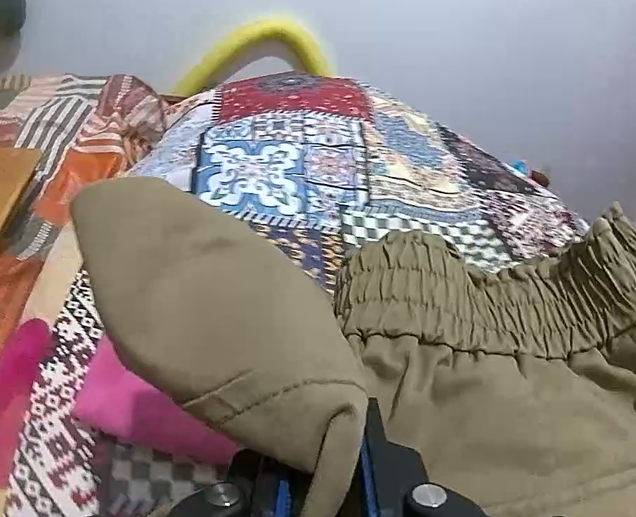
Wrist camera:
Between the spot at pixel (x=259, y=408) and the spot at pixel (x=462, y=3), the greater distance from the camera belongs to the spot at pixel (x=462, y=3).
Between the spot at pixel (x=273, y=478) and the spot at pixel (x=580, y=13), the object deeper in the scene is the spot at pixel (x=580, y=13).
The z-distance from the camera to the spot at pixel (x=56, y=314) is 325 mm.
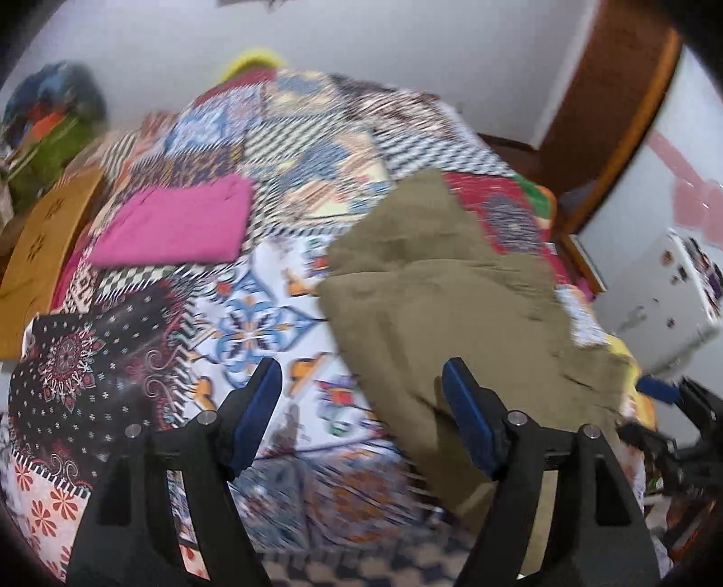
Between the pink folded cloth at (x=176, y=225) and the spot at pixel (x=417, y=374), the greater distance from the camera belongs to the pink folded cloth at (x=176, y=225).
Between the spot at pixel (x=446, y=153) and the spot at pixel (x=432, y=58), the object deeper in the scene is the spot at pixel (x=432, y=58).
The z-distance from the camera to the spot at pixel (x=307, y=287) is 250 mm.
